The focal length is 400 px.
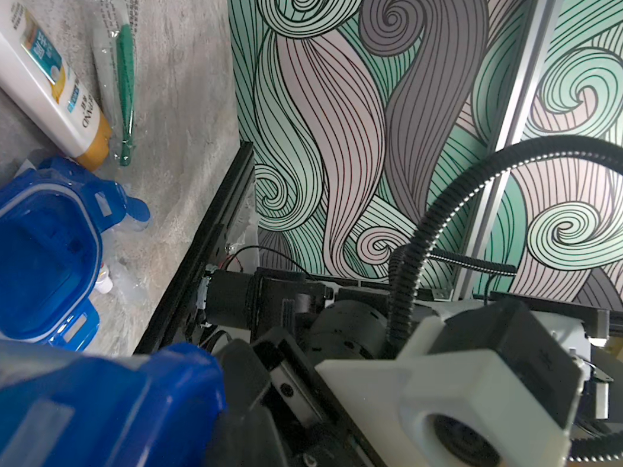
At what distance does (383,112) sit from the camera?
666mm

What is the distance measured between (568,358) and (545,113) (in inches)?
24.36

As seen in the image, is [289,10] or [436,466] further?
[289,10]

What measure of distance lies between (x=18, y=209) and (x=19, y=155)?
0.085ft

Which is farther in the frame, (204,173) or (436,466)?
(204,173)

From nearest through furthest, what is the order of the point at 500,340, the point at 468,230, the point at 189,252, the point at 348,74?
the point at 500,340
the point at 189,252
the point at 348,74
the point at 468,230

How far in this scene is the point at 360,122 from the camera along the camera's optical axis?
676 millimetres

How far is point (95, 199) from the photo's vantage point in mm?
214

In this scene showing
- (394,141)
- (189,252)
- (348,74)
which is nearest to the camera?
(189,252)

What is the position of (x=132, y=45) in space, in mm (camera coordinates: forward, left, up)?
(243, 121, 119)

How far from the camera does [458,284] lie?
82.8 cm

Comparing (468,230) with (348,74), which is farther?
(468,230)

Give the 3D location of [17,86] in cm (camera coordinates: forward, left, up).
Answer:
(15.4, 13.3, 6.2)

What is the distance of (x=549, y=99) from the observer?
0.649 metres

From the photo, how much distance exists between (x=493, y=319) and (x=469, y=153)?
607 millimetres

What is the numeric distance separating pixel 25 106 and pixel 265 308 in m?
0.338

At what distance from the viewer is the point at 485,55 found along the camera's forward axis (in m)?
0.613

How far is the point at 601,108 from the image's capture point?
2.147 feet

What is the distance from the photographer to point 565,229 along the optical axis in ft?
2.549

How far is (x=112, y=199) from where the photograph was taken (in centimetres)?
22.8

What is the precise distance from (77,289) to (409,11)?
1.843ft

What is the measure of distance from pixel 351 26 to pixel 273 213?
0.346 metres

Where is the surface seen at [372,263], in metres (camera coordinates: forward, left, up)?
(0.848, -0.113, -0.054)
